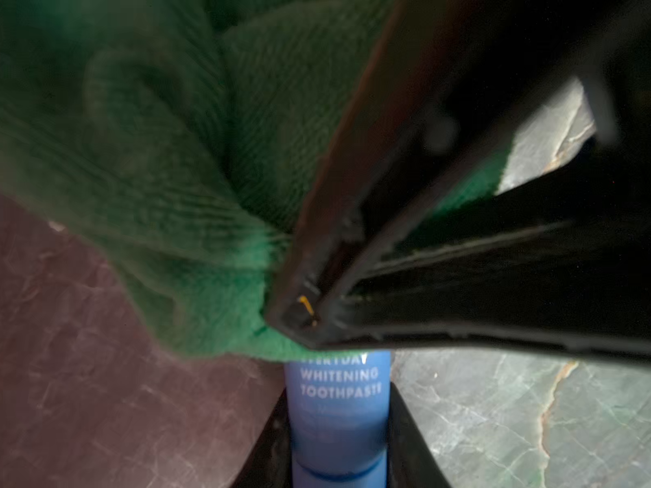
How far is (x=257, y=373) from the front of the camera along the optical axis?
9.8 cm

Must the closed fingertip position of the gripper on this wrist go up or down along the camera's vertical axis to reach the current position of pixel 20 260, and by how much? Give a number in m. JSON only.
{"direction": "up", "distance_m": 0.045}

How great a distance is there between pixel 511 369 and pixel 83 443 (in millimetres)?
155

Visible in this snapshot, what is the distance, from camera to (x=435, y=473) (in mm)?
59

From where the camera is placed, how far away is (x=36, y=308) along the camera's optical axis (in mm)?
95

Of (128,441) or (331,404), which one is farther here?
(128,441)

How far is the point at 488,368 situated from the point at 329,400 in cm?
6.5

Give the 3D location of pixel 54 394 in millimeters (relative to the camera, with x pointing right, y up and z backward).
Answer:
(-92, -48, -99)

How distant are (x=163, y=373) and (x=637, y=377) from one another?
0.573 feet

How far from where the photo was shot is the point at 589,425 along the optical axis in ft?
0.33

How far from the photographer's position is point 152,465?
10.2cm

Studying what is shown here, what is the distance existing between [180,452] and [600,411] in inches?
6.24

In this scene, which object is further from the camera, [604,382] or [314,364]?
[604,382]

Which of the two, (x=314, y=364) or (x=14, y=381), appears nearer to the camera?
(x=314, y=364)

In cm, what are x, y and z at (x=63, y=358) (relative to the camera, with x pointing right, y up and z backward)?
(-8.8, -3.6, -9.7)

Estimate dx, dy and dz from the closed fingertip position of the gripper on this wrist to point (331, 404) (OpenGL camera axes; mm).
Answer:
(-3, 12, 26)

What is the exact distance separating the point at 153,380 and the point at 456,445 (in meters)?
0.11

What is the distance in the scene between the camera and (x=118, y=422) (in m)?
0.10

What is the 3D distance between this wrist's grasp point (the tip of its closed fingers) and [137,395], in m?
0.07

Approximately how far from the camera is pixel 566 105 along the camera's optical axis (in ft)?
0.28

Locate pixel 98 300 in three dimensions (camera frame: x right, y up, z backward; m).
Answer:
(-0.075, -0.017, -0.094)

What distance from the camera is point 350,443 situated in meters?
0.07

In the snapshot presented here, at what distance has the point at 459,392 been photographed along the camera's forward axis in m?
0.10

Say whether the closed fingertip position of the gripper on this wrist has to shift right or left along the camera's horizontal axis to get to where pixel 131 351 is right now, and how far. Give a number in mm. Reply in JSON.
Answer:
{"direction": "left", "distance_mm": 71}

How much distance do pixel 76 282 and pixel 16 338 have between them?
28 millimetres
